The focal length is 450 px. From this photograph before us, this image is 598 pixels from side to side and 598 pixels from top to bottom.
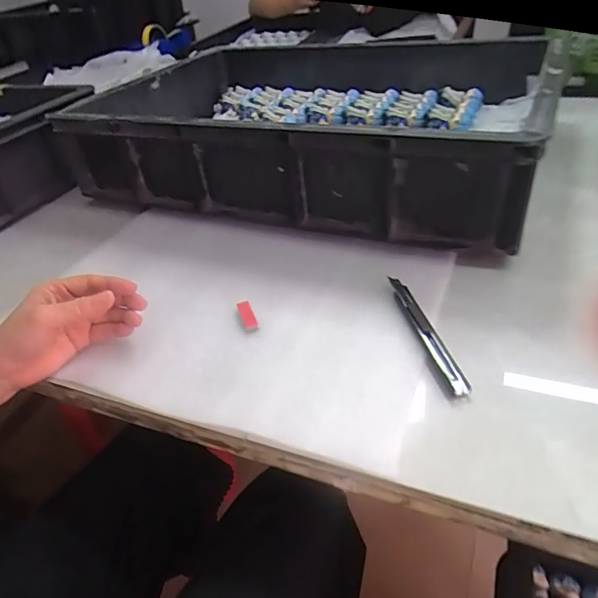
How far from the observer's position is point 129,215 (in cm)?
60.3

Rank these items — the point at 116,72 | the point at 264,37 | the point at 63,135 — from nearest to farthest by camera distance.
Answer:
the point at 63,135 → the point at 116,72 → the point at 264,37

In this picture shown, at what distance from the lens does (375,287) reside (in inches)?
16.52

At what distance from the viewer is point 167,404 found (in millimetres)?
342

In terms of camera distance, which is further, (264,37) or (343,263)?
(264,37)

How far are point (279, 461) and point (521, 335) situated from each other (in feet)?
0.733

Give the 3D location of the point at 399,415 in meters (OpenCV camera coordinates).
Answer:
(0.071, 0.082, 0.315)

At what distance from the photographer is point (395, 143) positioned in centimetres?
40.0

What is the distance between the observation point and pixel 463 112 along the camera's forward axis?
0.616 metres

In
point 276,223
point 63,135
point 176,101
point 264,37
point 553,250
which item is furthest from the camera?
point 264,37

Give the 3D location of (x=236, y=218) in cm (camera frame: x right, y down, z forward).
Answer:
(-7.6, -9.8, 54.6)

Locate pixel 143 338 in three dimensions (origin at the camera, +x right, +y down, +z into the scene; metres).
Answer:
(-0.140, 0.035, 0.405)

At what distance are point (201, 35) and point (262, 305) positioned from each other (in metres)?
1.389

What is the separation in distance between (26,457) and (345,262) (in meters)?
1.096

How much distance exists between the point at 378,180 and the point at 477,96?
343 mm

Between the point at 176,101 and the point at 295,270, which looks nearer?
the point at 295,270

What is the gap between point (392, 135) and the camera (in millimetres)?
388

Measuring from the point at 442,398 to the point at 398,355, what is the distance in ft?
0.159

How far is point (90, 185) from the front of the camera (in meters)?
0.632

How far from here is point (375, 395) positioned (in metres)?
0.327

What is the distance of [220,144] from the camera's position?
485mm

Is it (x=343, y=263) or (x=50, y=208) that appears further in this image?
(x=50, y=208)

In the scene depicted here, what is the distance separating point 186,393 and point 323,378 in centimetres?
10.8
